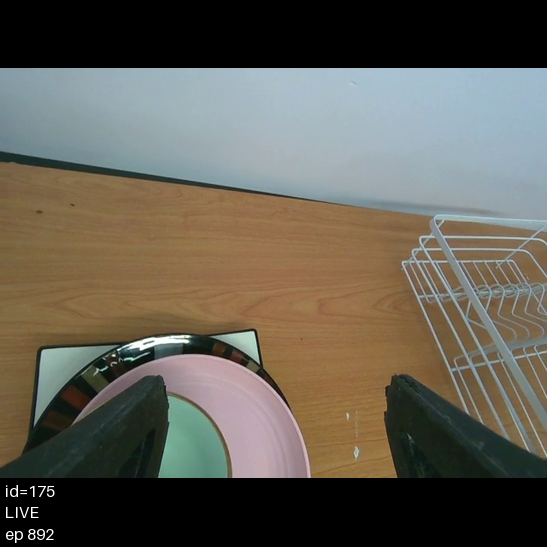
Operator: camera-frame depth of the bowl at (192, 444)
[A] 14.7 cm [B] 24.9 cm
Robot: B
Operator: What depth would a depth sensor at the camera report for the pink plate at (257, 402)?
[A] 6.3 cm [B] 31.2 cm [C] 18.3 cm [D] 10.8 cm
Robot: B
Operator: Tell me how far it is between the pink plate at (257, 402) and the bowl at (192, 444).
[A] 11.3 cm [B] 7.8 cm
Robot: B
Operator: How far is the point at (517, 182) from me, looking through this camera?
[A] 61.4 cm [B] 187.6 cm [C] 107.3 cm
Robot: A
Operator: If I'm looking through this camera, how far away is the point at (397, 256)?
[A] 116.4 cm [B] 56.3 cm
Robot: B
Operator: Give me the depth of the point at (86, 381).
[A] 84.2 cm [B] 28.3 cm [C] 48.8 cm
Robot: B
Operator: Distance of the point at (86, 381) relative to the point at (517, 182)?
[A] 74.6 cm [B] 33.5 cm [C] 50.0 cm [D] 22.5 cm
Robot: A
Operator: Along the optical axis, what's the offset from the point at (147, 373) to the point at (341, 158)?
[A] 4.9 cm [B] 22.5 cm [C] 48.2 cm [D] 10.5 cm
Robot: B
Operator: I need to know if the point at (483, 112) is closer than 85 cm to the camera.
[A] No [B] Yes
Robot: B
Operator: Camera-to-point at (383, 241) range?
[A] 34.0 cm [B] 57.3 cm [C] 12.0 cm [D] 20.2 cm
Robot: B
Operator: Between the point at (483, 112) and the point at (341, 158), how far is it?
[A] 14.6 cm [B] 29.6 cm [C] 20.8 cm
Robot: C
